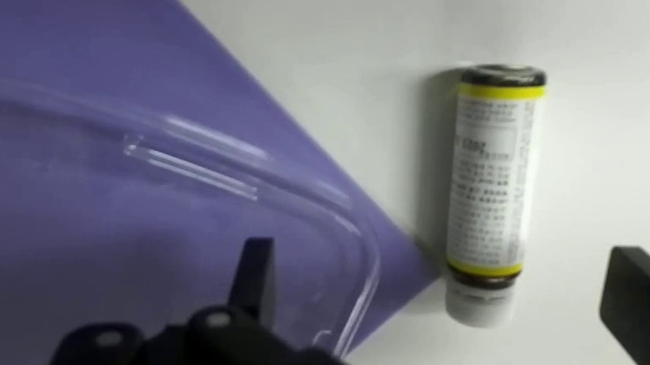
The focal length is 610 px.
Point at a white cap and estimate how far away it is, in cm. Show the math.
Pixel: (478, 307)
Edge pixels: (445, 301), (511, 308)
Size in pixels = √((511 − 445)² + (308 − 301)²) = 66 px
Physical size ≈ 2.0 cm
Distance = focal length × physical size ÷ size in pixels = 610 × 2.0 ÷ 66 = 18.5 cm
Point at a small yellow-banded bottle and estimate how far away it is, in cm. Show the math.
Pixel: (501, 89)
Edge pixels: (450, 190), (528, 199)
Size in pixels = √((528 − 450)² + (199 − 190)²) = 79 px
Physical size ≈ 2.2 cm
Distance = focal length × physical size ÷ size in pixels = 610 × 2.2 ÷ 79 = 17.0 cm
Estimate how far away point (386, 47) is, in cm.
18.1
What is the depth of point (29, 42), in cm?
17.4
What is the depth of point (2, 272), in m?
0.20
